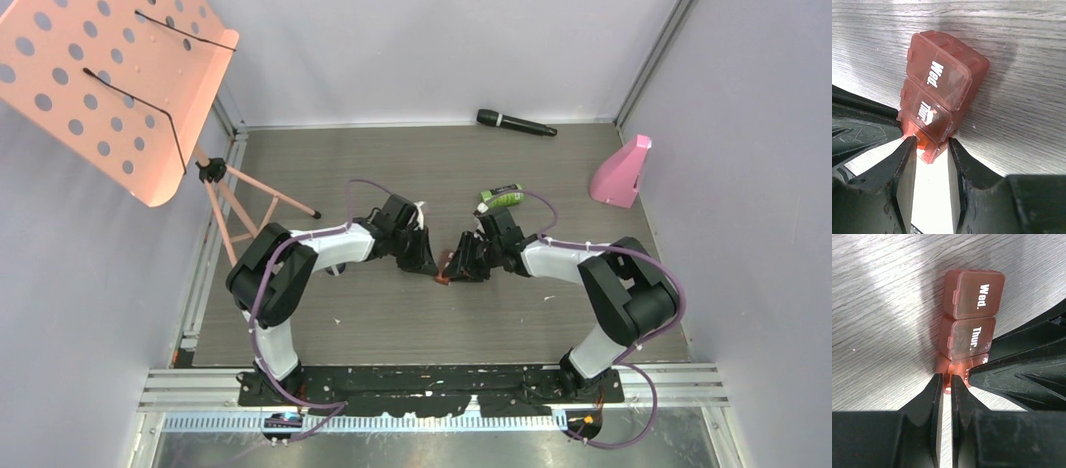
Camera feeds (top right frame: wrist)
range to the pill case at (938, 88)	11 centimetres
